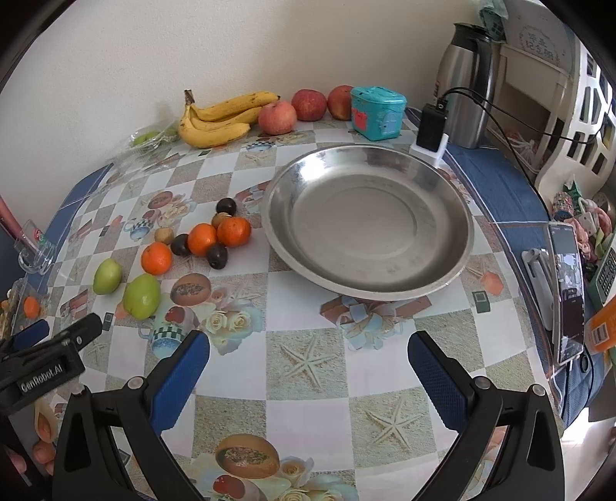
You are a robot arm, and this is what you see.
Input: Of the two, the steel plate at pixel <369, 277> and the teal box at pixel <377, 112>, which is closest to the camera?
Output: steel plate
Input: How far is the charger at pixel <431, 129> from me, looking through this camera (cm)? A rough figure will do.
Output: 26
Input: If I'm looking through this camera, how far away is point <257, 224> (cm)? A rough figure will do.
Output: 27
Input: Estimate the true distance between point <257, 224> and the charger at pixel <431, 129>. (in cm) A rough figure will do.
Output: 28
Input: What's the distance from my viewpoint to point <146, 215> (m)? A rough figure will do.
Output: 0.31
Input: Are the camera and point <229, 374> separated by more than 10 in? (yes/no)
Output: No.
